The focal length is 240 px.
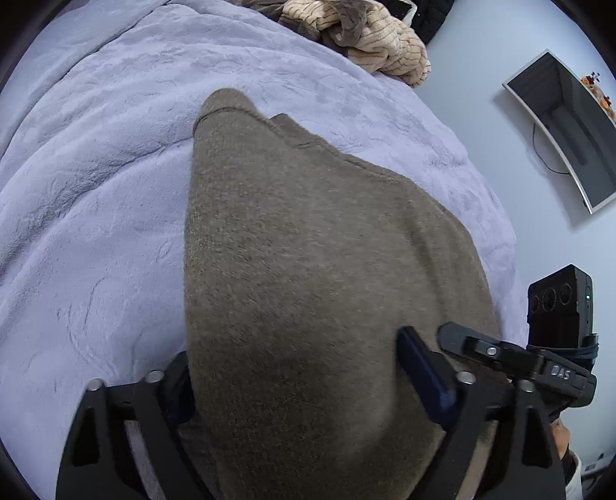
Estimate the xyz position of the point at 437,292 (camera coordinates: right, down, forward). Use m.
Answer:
(0.084, 0.020, 0.142)

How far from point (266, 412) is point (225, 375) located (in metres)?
0.020

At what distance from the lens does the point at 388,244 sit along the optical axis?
13.7 centimetres

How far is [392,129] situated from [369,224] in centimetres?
16.6

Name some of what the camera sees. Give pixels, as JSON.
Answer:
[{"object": "olive-brown knit garment", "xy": [308, 250]}, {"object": "lavender plush blanket", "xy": [96, 212]}, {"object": "dark screen", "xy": [566, 127]}]

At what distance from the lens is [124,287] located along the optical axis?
85 millimetres

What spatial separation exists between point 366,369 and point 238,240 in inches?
2.94

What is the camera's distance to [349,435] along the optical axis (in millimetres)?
82

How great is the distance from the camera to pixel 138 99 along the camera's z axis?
105mm

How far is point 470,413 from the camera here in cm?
5.0

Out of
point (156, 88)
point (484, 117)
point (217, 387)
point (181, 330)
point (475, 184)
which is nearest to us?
point (217, 387)

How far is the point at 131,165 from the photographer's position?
10.1 cm

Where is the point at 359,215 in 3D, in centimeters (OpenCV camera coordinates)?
(2.9, -2.8, 13.7)

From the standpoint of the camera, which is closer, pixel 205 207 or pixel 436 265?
pixel 205 207

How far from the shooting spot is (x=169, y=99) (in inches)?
4.57

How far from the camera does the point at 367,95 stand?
0.224 meters

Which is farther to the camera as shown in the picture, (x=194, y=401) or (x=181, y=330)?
(x=181, y=330)
